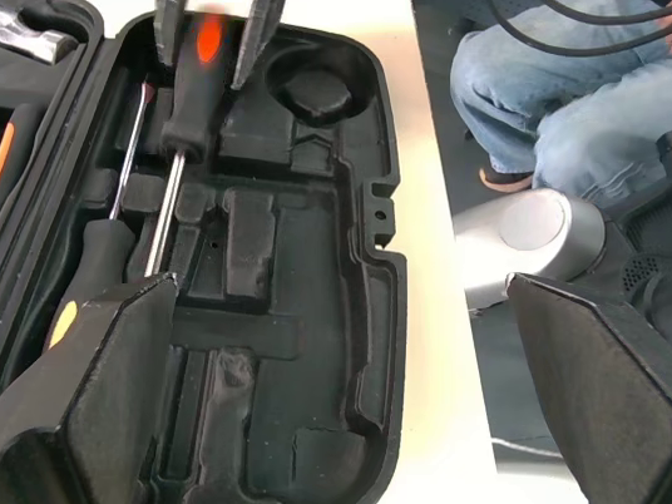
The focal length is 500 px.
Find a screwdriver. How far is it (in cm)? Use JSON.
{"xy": [206, 59], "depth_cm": 23.6}
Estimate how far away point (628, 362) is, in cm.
6.7
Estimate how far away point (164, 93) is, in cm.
24.9
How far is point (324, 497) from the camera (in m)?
0.166
